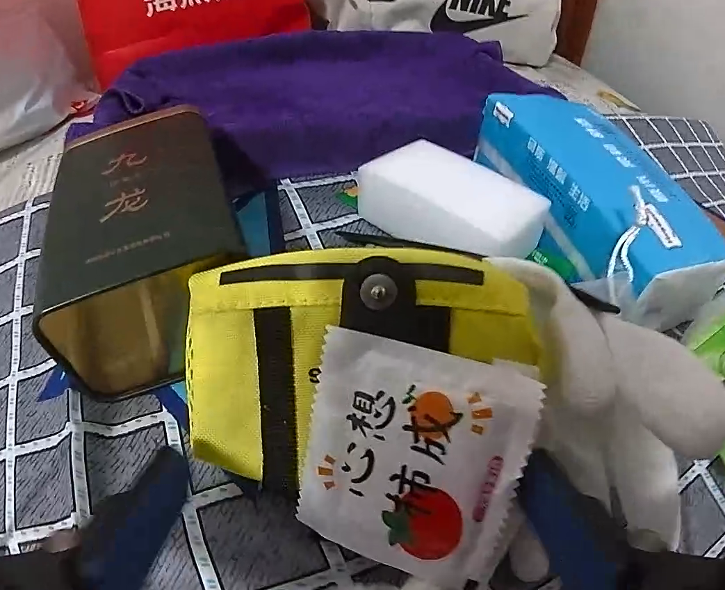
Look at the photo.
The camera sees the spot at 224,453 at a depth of 5 in.
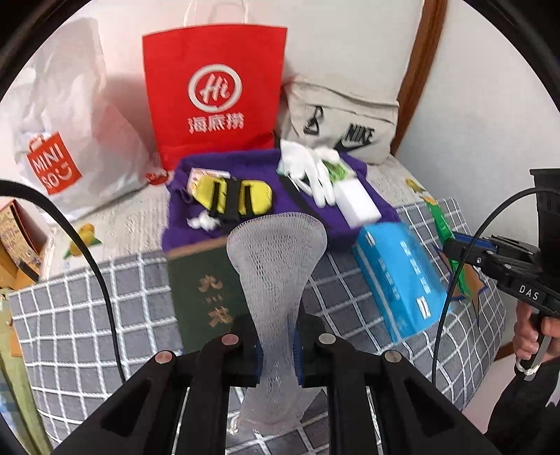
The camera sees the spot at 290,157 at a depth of 14 in.
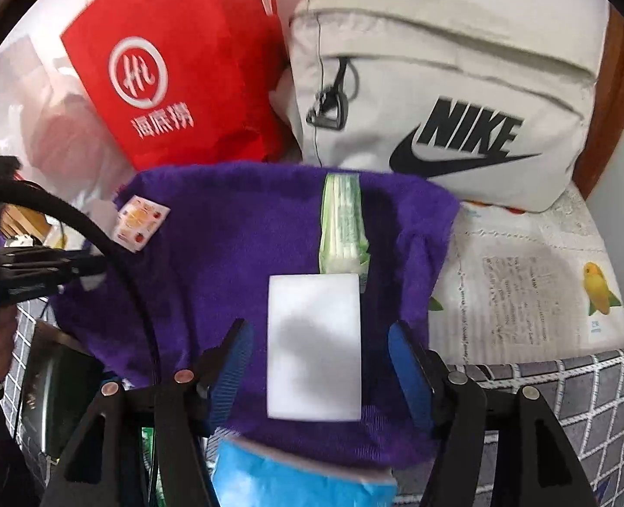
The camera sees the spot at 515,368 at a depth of 5 in.
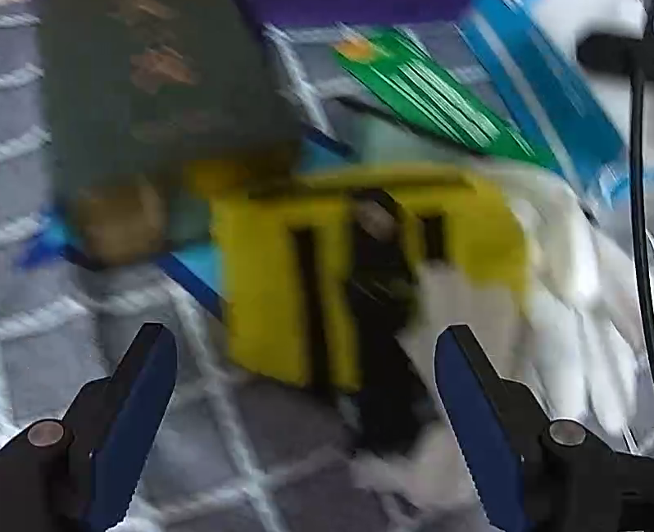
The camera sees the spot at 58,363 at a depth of 6 in.
